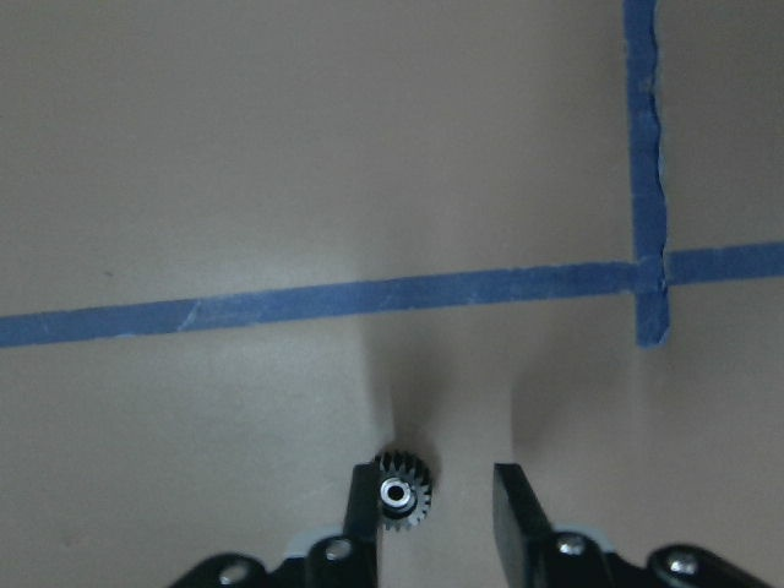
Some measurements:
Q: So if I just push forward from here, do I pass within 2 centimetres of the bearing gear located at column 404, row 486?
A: Yes
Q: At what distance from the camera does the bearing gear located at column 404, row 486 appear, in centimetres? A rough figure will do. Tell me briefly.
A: I'd estimate 18 centimetres.
